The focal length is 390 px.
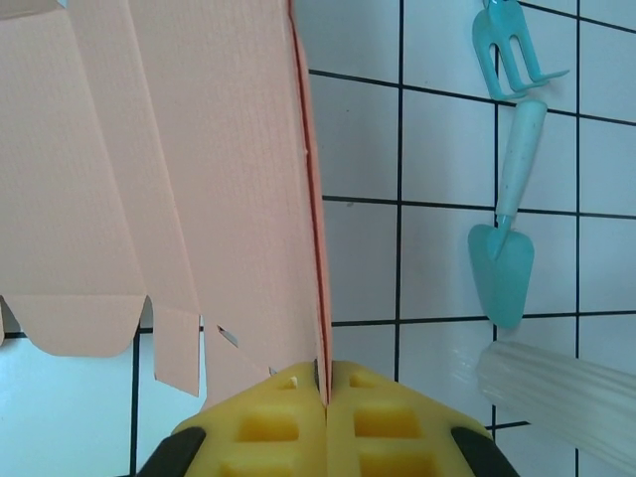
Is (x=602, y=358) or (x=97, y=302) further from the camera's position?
(x=602, y=358)

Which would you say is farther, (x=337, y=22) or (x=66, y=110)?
(x=337, y=22)

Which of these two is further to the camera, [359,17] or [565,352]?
[565,352]

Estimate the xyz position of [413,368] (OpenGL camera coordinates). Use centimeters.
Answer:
(8.1, -10.6, -33.1)

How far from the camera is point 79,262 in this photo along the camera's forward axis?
22.5 centimetres

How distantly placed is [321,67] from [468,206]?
0.174 metres

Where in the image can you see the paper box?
(189, 169)

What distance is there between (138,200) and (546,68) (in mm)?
392

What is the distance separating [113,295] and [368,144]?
0.714 ft

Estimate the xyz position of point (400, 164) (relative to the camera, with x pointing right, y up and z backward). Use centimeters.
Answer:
(7.0, 6.6, -33.1)

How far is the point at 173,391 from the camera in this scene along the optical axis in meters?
0.275

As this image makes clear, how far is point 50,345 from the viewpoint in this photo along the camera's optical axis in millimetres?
249

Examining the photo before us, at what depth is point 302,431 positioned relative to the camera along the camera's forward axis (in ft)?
0.207

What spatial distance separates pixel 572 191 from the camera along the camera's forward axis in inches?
15.25

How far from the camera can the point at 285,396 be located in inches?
2.90

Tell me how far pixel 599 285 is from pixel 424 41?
11.73 inches

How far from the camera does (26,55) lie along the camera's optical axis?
0.180 m

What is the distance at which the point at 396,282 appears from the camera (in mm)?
328
